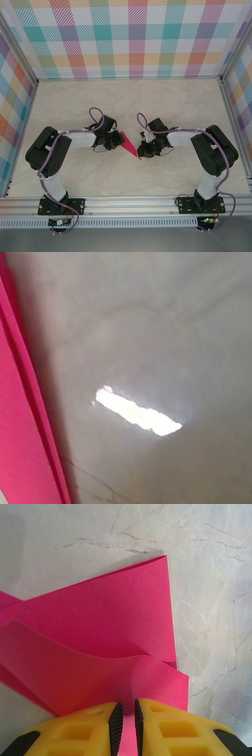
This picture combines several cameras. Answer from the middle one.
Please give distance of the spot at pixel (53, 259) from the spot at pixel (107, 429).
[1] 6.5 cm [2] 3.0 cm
2

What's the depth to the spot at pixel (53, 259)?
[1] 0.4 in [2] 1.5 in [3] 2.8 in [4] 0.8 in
3

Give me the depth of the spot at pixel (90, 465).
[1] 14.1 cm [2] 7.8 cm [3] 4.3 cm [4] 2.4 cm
2

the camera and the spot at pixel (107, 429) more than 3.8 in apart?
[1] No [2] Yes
1

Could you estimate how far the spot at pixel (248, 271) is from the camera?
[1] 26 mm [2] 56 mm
2

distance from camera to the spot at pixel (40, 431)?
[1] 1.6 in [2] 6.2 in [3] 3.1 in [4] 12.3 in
3

